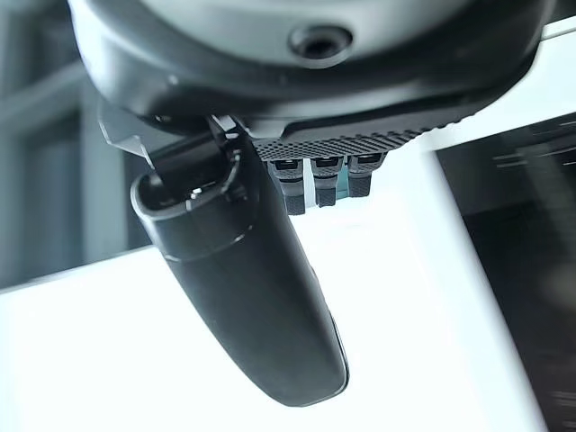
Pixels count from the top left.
[request] What's the length of the vector from the surface at <240, 127> to the surface at <190, 139>? No need to be exact.
[reply] roughly 1 centimeter
[request] What's the length of the vector from the surface at <183, 54> to the surface at <363, 165>? No need to be exact.
[reply] roughly 11 centimeters
[request] What's the length of the vector from the surface at <201, 160> to the surface at <299, 316>? No need to be exact.
[reply] roughly 5 centimeters
[request] Tell me how far into the scene the surface at <201, 160> sits, measured from the camera. No need to be exact.
[reply] roughly 6 centimeters
[request] Find which of the surface at <363, 165> and the surface at <240, 127> lies farther from the camera.
[reply] the surface at <363, 165>
[request] Please tell me the depth of the surface at <183, 54> as seen from the camera. No need to be exact.
[reply] roughly 4 centimeters
[request] The surface at <241, 301> — depth? No need to be exact.
[reply] roughly 7 centimeters
